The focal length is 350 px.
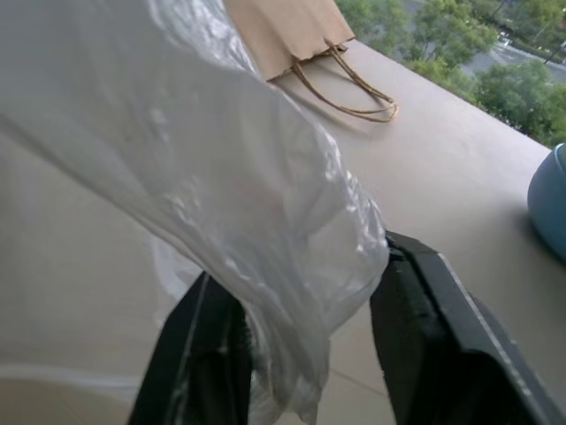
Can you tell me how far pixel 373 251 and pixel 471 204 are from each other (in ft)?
0.830

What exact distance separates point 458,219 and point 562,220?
6.8 centimetres

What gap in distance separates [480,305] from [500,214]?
10.77 inches

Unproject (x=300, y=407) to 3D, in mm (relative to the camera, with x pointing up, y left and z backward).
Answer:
(-42, -5, -74)

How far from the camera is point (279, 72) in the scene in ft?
0.917

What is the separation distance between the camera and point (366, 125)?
0.301 meters

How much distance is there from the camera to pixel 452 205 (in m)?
0.273

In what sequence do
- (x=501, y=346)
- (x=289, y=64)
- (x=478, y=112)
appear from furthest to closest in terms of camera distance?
(x=478, y=112)
(x=289, y=64)
(x=501, y=346)

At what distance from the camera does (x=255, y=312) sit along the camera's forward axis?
0.221 feet

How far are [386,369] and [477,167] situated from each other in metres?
0.312

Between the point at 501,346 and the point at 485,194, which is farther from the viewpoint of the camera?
the point at 485,194

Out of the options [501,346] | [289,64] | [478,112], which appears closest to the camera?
[501,346]

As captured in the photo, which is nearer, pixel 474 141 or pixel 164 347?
pixel 164 347

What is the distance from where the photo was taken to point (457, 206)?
275mm

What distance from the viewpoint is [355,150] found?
272 mm

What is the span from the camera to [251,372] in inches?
2.72

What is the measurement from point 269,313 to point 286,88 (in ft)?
0.834

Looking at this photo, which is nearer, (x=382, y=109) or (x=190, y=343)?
(x=190, y=343)

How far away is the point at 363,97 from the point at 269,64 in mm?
103

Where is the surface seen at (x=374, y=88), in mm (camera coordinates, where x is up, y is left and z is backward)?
(121, -95, -339)

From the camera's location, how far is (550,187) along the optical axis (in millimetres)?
248

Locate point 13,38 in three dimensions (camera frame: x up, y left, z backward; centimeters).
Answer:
(6.8, 10.3, -13.6)

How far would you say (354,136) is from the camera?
28.3cm
